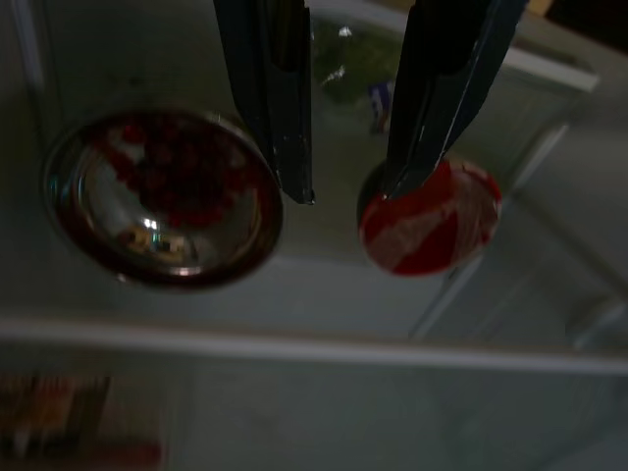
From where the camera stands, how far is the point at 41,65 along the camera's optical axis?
31.2cm

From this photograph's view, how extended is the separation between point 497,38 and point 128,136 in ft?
1.097

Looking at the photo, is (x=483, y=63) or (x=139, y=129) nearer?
(x=483, y=63)

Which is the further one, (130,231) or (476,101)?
(130,231)

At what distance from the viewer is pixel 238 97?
0.073 m

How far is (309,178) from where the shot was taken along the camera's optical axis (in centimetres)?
9.5

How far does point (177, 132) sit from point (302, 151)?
11.46 inches

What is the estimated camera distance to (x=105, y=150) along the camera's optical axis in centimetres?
33.4

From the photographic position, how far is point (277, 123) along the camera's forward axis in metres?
0.076

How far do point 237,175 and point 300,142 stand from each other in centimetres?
29.3

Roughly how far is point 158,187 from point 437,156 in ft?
1.121

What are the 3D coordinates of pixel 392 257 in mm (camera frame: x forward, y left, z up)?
(417, -84, -17)

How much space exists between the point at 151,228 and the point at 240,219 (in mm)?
90

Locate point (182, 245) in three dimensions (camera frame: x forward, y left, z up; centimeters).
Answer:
(39.4, 13.4, -0.4)

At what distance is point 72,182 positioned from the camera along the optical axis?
32.9 cm

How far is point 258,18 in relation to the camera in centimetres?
6.1

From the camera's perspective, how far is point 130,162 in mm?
352

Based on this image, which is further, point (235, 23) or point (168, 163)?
point (168, 163)

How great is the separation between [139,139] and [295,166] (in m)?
0.300

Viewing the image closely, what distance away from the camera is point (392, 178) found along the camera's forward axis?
95mm

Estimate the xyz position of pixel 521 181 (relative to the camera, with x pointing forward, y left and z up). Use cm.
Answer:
(44.5, -23.8, 7.0)
